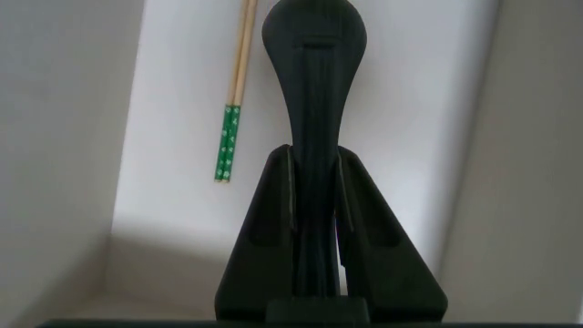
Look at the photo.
Q1. Point to the chopsticks.
A1. (235, 91)

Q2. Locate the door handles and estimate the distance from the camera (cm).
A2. No door handles in this image.

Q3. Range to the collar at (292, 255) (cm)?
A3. Not visible.

